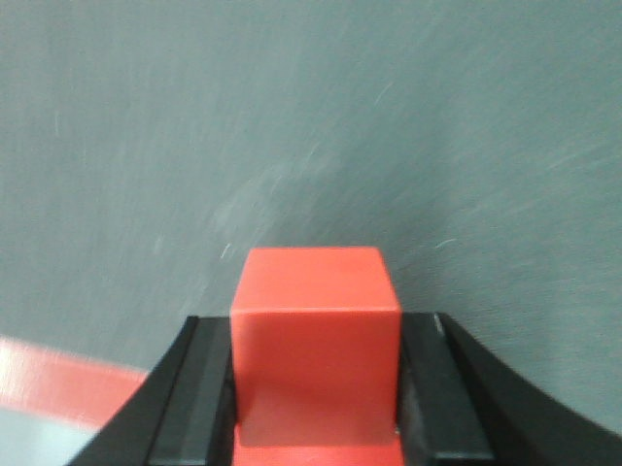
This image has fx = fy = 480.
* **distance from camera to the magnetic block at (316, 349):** 96 mm
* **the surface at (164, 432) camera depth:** 75 mm
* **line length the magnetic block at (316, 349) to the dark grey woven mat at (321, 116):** 199 mm
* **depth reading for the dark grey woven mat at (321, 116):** 277 mm
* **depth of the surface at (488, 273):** 230 mm
